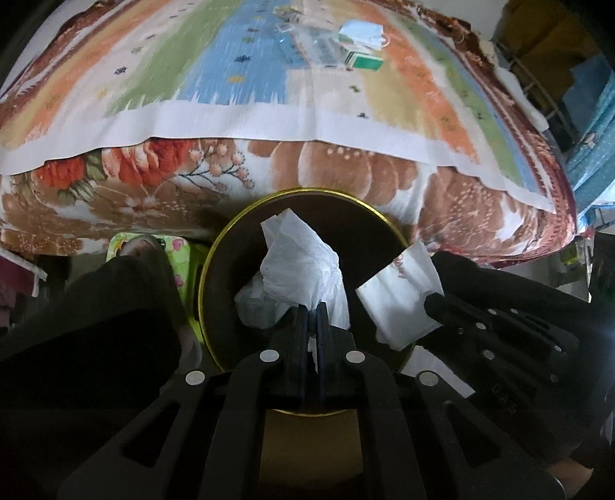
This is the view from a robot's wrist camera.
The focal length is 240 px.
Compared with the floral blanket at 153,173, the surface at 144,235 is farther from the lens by 21.3 centimeters.
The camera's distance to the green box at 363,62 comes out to 25.9 centimeters.
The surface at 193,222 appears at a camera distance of 29.4 centimeters.
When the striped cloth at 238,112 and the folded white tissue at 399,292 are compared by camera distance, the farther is the striped cloth.
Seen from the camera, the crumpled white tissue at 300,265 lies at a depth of 14.6 centimeters.
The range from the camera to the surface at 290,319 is 10.2 centimeters.
